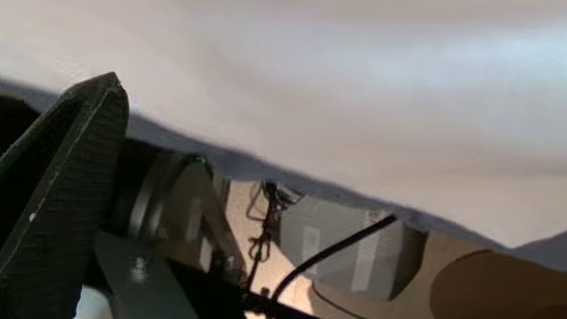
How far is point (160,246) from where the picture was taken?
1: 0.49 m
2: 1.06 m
1: 0.49 m

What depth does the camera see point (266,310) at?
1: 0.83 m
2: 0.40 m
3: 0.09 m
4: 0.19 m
2: 0.40 m

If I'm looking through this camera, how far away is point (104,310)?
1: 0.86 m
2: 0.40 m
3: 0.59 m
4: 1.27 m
2: 0.40 m

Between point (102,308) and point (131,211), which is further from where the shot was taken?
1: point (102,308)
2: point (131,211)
2: point (131,211)

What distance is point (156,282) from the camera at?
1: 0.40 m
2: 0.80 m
1: 0.40 m

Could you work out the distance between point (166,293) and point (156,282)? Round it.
0.01 m

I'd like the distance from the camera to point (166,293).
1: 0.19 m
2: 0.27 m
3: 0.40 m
3: 0.40 m

